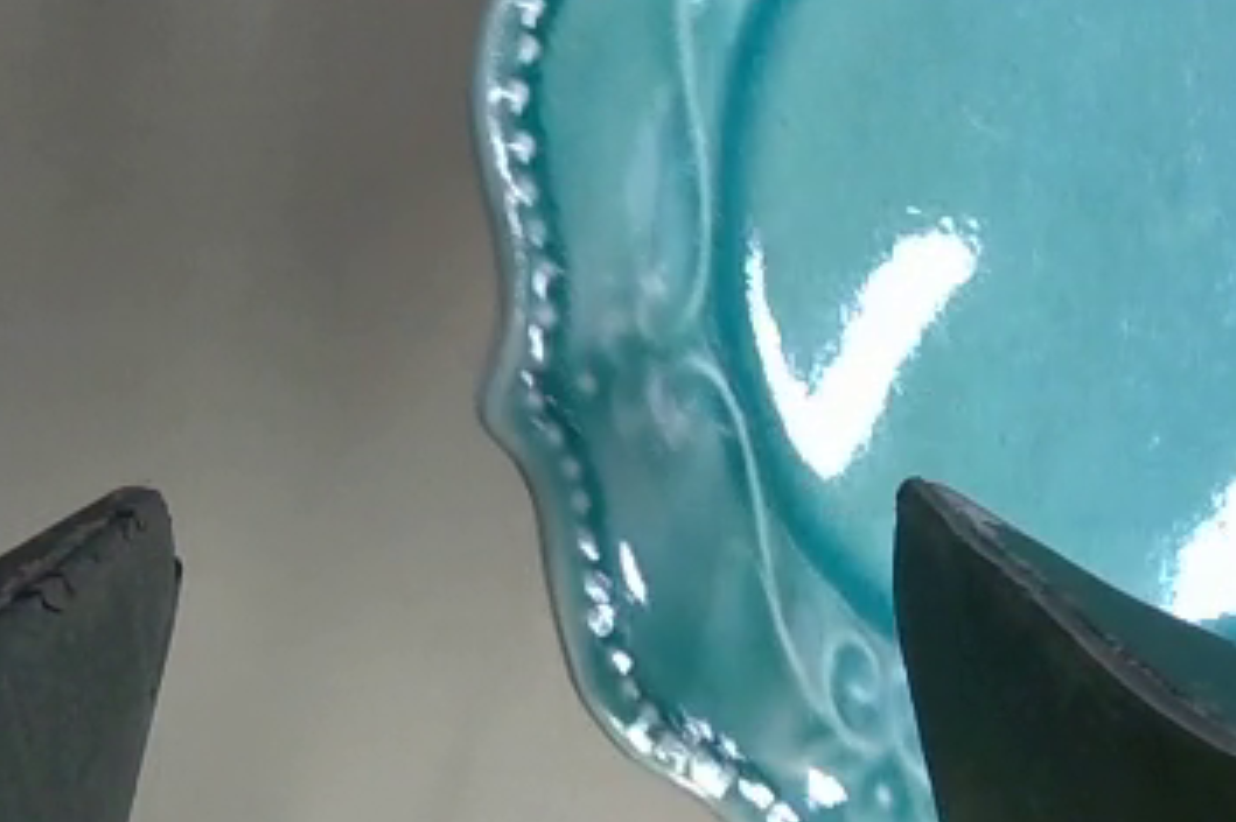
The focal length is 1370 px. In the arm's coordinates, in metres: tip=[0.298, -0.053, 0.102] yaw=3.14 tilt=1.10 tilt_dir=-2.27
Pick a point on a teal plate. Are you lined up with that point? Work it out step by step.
Teal plate: at (1048, 78)
Going straight down, the gripper lands at: (527, 517)
Error right in the picture: about 0.071 m
Error up in the picture: about 0.050 m
Picture right, in the arm's axes = (cos(yaw), sin(yaw)) = (cos(3.14), sin(3.14)) = (-1.000, 0.002)
Picture up, in the arm's axes = (-sin(yaw), cos(yaw)) = (-0.002, -1.000)
Move = error right * picture right + error up * picture up = 0.071 * (-1.000, 0.002) + 0.050 * (-0.002, -1.000) = (-0.071, -0.050) m
Goal = tip + move = (0.298, -0.053) + (-0.071, -0.050) = (0.227, -0.103) m
Distance to move = sqrt((-0.071)^2 + (-0.050)^2) = 0.087 m
Lined up (within 0.02 m)? 0.087 >= 0.02, so no
